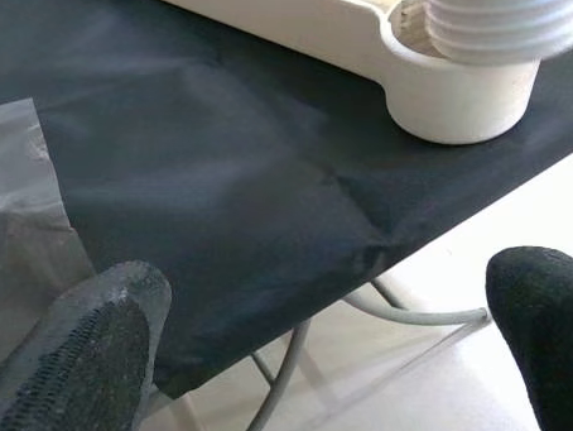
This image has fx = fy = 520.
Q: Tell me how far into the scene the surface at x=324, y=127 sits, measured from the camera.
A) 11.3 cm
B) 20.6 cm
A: B
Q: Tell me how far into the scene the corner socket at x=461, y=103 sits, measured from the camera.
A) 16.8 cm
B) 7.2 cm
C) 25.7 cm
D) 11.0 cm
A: A
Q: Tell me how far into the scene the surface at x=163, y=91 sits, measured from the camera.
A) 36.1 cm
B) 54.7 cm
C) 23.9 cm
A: C
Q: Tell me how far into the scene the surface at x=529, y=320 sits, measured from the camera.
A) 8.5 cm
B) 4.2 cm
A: A
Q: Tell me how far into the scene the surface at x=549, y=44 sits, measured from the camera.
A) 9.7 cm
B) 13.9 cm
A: B
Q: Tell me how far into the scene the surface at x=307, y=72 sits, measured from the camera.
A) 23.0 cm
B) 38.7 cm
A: A
